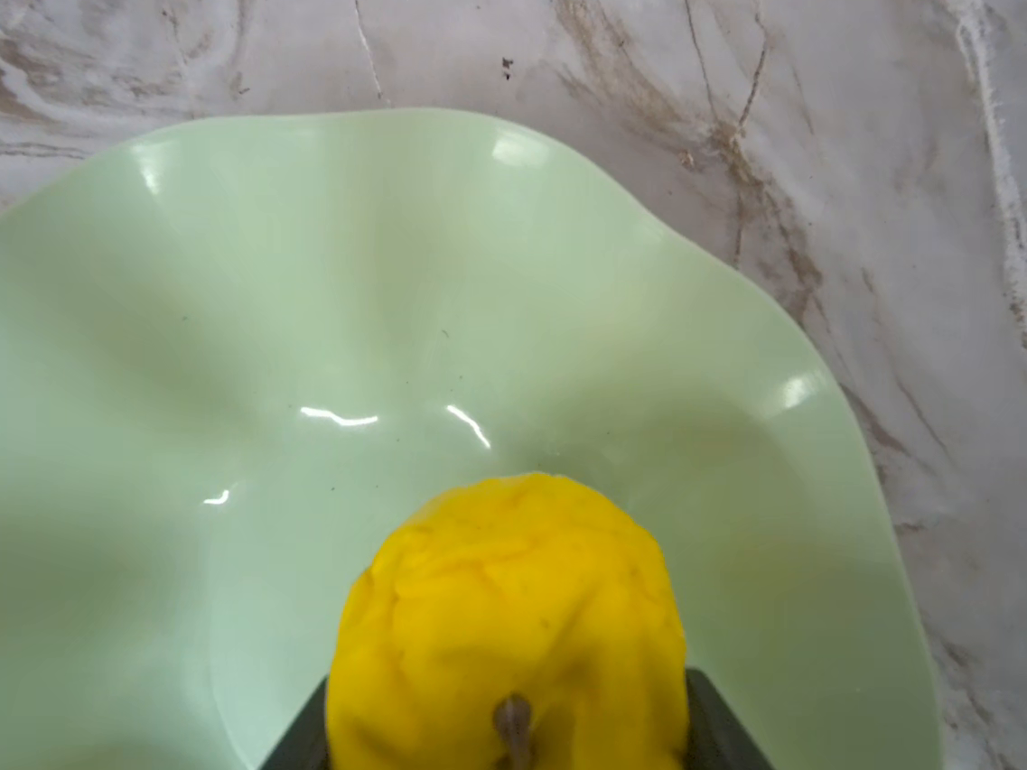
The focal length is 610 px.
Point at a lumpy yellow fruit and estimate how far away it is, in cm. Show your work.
Position in the image: (512, 593)
Opposite edges: (328, 688), (685, 688)
Apparent size = 685 - 328 = 357 px
Actual size ≈ 4.7 cm
Depth = focal length · actual size / apparent size = 610 · 4.7 / 357 = 8.0 cm
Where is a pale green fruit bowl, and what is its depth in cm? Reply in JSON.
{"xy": [289, 322], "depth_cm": 14.3}
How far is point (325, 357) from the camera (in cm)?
15.2
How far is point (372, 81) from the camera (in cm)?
19.1
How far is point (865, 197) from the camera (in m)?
0.194
